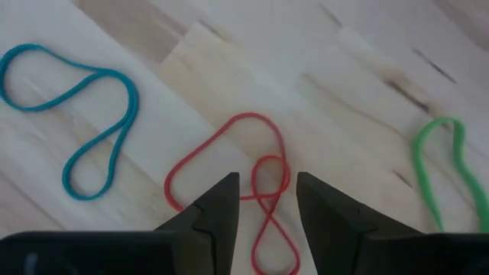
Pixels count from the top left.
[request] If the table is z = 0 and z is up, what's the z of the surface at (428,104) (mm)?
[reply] 0 mm.
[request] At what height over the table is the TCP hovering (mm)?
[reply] 24 mm.
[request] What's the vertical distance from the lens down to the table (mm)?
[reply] 134 mm.
